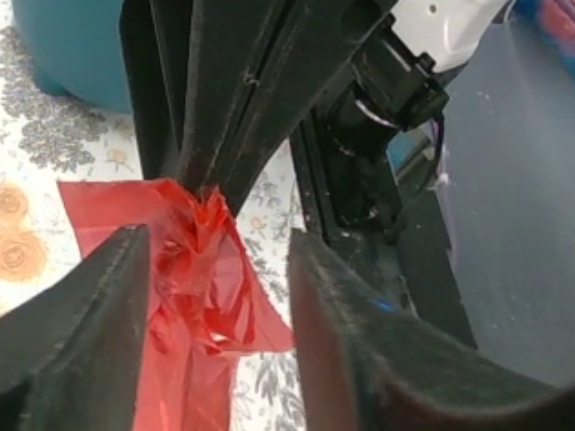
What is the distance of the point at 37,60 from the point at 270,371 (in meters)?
0.29

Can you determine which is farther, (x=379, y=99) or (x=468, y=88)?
(x=468, y=88)

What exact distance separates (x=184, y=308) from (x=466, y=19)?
42.1 centimetres

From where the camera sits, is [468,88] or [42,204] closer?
[42,204]

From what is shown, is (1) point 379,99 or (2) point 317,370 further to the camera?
(1) point 379,99

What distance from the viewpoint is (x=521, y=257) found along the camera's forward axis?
706 mm

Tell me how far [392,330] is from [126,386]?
0.05 m

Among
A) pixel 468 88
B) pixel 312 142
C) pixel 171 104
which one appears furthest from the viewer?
pixel 468 88

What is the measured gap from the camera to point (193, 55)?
144 millimetres

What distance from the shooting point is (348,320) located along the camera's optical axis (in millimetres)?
95

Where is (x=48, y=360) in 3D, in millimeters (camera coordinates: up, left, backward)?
(-16, 26, -78)

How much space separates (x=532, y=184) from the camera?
0.77 metres

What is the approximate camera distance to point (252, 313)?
6.84 inches

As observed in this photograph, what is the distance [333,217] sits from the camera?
62.7 cm

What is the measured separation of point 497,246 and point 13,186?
445 millimetres

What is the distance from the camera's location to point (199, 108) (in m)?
0.15

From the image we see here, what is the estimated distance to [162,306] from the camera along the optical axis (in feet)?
0.53

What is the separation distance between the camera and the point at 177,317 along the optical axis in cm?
16.5

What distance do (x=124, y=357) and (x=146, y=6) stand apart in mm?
104

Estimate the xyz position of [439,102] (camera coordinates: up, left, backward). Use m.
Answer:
(0.091, -0.121, -0.579)

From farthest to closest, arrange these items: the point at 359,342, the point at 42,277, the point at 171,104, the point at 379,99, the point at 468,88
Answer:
the point at 468,88
the point at 379,99
the point at 42,277
the point at 171,104
the point at 359,342

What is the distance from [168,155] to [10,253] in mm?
350

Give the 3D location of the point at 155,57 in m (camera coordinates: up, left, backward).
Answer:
(0.042, 0.035, -0.185)
